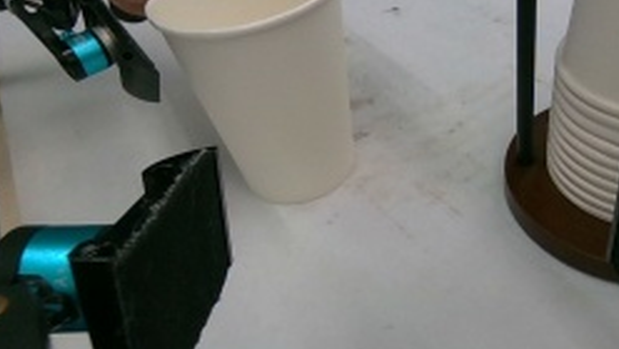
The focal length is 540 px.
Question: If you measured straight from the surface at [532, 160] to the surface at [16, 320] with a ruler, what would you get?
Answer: approx. 20 centimeters

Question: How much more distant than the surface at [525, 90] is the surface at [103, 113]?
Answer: approx. 16 centimeters

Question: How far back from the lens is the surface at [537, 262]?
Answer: approx. 19 centimeters

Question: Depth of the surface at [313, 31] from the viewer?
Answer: approx. 20 centimeters

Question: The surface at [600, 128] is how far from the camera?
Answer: approx. 17 centimeters

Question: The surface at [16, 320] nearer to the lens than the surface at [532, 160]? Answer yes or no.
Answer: yes

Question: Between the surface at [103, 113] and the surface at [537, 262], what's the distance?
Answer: approx. 28 centimeters

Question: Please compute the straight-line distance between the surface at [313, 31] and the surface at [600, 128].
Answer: approx. 10 centimeters

